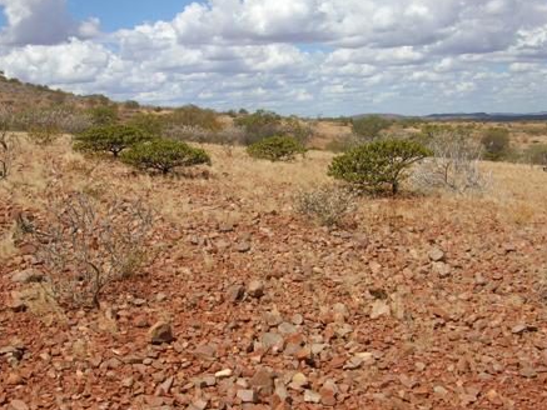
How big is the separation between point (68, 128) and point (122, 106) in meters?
26.3

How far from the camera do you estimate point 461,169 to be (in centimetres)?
1282

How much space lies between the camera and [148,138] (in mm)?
14437

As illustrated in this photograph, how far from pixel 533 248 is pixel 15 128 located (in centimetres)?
1679

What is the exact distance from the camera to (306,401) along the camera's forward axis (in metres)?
4.17

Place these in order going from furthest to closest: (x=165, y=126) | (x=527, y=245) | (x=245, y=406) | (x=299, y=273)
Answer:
(x=165, y=126) > (x=527, y=245) > (x=299, y=273) > (x=245, y=406)

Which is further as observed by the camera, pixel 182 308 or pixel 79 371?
pixel 182 308

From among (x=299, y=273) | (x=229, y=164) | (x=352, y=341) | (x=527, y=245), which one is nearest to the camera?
(x=352, y=341)

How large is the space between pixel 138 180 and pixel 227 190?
66.6 inches

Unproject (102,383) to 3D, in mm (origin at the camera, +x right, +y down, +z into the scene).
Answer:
(-1225, 1275, 4072)

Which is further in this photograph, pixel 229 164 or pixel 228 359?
pixel 229 164

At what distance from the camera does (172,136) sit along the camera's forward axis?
23.4 metres

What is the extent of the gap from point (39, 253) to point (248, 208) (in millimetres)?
3698

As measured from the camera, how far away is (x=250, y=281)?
5894 millimetres

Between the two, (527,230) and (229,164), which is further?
(229,164)

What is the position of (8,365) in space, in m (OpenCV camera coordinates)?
(-1.94, 1.17, 4.11)

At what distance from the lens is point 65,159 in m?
12.3

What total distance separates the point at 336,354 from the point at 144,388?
1611 mm

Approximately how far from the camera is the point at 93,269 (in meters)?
5.59

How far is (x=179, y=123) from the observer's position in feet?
91.4

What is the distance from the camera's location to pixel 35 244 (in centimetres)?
617

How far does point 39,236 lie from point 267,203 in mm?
3985

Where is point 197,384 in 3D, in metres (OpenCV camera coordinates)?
(-0.55, 1.31, 4.18)
